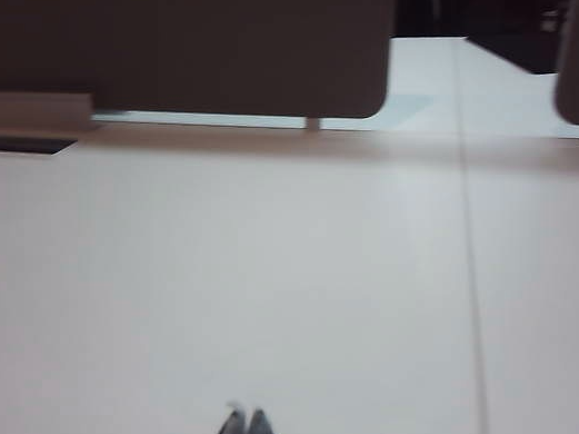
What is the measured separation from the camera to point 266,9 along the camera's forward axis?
24.75 inches

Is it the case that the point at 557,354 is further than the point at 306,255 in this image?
No

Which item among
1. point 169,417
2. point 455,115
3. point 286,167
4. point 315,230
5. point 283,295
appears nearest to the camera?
point 169,417

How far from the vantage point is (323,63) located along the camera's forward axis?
0.65 meters

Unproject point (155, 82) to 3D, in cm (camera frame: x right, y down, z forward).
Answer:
(-18.9, -18.8, 71.6)

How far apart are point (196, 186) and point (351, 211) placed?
0.18m

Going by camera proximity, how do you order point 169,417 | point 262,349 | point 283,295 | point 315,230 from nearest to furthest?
1. point 169,417
2. point 262,349
3. point 283,295
4. point 315,230

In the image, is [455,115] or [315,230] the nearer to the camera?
[315,230]

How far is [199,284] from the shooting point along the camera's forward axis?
403 millimetres

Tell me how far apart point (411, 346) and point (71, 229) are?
0.34 m

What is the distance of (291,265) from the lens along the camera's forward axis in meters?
0.42

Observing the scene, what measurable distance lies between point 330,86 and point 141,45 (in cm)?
26.4

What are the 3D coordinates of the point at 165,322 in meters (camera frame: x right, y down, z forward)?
(-0.089, 0.075, 0.365)

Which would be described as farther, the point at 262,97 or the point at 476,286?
the point at 262,97

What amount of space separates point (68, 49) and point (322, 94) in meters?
0.37

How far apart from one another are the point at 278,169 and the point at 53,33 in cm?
39.4

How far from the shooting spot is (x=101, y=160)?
655 millimetres

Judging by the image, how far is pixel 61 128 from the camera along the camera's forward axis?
759 mm

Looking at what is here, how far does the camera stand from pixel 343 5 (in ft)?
1.99

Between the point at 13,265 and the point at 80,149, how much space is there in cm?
28.7

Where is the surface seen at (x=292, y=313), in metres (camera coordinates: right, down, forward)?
(0.002, 0.070, 0.365)

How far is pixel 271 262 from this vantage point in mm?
426

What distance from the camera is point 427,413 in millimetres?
282
